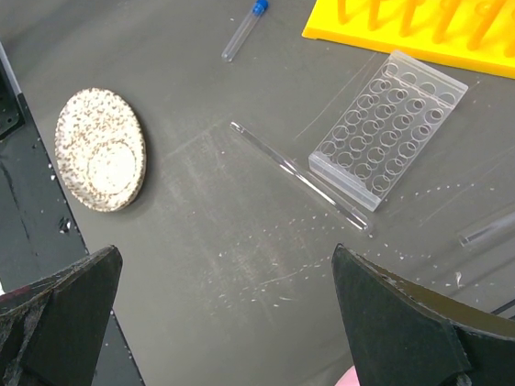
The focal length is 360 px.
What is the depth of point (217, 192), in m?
0.389
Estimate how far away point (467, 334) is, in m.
0.066
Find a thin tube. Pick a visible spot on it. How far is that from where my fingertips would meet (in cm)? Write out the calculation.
Where the fingertips would meet: pixel (225, 256), depth ≈ 14.9 cm
Thin tube: pixel (350, 213), depth ≈ 35.0 cm
Forward = object depth - fingertip depth = 35.0 - 14.9 = 20.1 cm
Right of the fingertips ≈ 11.6 cm
Down from the fingertips ≈ -1.5 cm
Total distance = √(forward² + right² + down²) = √(20.1² + 11.6² + (-1.5)²) = 23.3 cm
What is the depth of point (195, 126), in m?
0.412
